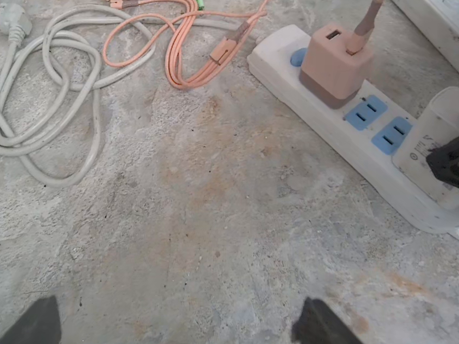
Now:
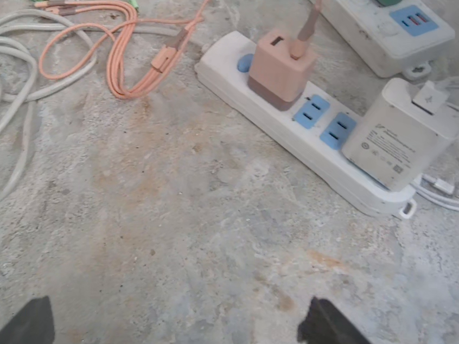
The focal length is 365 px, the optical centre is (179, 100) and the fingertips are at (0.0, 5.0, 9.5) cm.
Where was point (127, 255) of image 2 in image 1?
[192, 253]
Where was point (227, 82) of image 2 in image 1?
[279, 76]
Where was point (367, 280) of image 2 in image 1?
[455, 312]
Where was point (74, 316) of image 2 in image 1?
[138, 307]
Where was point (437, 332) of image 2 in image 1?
out of view
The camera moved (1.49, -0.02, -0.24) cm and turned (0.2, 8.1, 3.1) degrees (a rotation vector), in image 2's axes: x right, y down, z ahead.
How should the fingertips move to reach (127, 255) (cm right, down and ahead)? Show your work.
Match in image 1: (192, 253)
Lens distortion: small
With the camera's turn undone = (192, 253) rotated by (-0.2, -8.1, -3.1) degrees = (149, 255)
Parallax in x = 149 - 127 = 22 px
Pixels from centre = 149 - 179 = -30 px
Depth = (focal length * move right - pixels from centre * move ahead) / parallax = (365 * 1.49 - (-30) * (-0.24)) / 22 = (543.85 - 7.2) / 22 = 536.65 / 22 = 24.4 cm
Right of the camera ~ -3.5 cm
Down from the camera ~ 9.6 cm
From the fingertips = (right, down, depth) - fingertips = (-3.5, 9.6, 24.4) - (0.0, 5.0, 9.5) = (-3.5, 4.6, 14.9) cm
Between the fingers? no
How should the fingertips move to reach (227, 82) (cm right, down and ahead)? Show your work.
Match in image 1: (279, 76)
Lens distortion: small
With the camera's turn undone = (279, 76) rotated by (-0.2, -8.1, -3.1) degrees = (224, 74)
Parallax in y = 74 - 82 = -8 px, too small to triangulate
Depth ~ 31.6 cm
Right of the camera = (x - centre x) * depth / focal length = (227 - 179) * 31.6 / 365 = 4.2 cm
Down from the camera = (y - centre y) * depth / focal length = (82 - 100) * 31.6 / 365 = -1.6 cm
From the fingertips = (right, down, depth) - fingertips = (4.2, -1.6, 31.6) - (0.0, 5.0, 9.5) = (4.2, -6.6, 22.1) cm
Between the fingers? no
